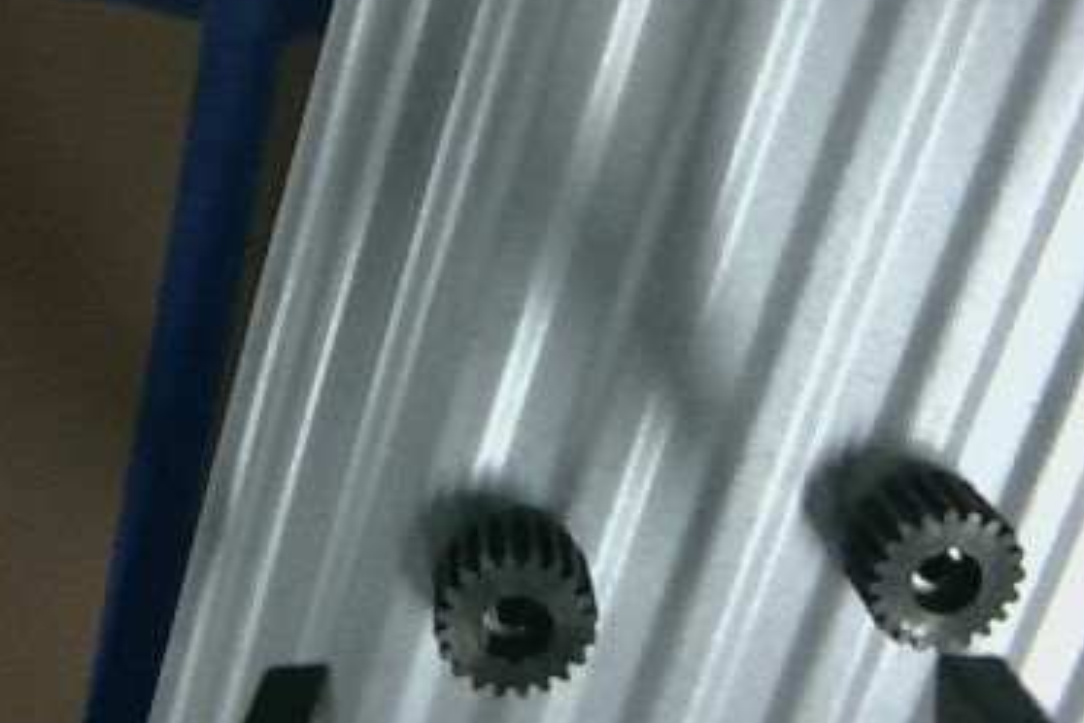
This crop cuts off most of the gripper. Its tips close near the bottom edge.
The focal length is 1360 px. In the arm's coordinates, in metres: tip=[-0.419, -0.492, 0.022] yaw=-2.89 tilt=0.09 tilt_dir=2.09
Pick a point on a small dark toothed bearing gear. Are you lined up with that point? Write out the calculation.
Small dark toothed bearing gear: at (514, 596)
Where the gripper would land: (609, 600)
Gap right in the picture ~ -0.014 m
Gap up in the picture ~ 0.007 m
Picture right, in the arm's axes = (cos(yaw), sin(yaw)) = (cos(-2.89), sin(-2.89)) = (-0.969, -0.249)
Picture up, in the arm's axes = (-sin(yaw), cos(yaw)) = (0.249, -0.969)
Move = gap right * picture right + gap up * picture up = -0.014 * (-0.969, -0.249) + 0.007 * (0.249, -0.969) = (0.015, -0.003) m
Goal = tip + move = (-0.419, -0.492) + (0.015, -0.003) = (-0.404, -0.495) m
Length of the move = sqrt(0.015**2 + (-0.003)**2) = 0.015 m
Lined up (within 0.02 m)? 0.015 < 0.02, so yes
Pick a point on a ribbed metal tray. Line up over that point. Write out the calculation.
Ribbed metal tray: at (896, 13)
Where the gripper would land: (609, 600)
Gap right in the picture ~ 0.037 m
Gap up in the picture ~ 0.080 m
Picture right, in the arm's axes = (cos(yaw), sin(yaw)) = (cos(-2.89), sin(-2.89)) = (-0.969, -0.249)
Picture up, in the arm's axes = (-sin(yaw), cos(yaw)) = (0.249, -0.969)
Move = gap right * picture right + gap up * picture up = 0.037 * (-0.969, -0.249) + 0.080 * (0.249, -0.969) = (-0.016, -0.087) m
Goal = tip + move = (-0.419, -0.492) + (-0.016, -0.087) = (-0.435, -0.579) m
Length of the move = sqrt((-0.016)**2 + (-0.087)**2) = 0.088 m
Lined up to begin with (within 0.02 m)? 0.088 >= 0.02, so no
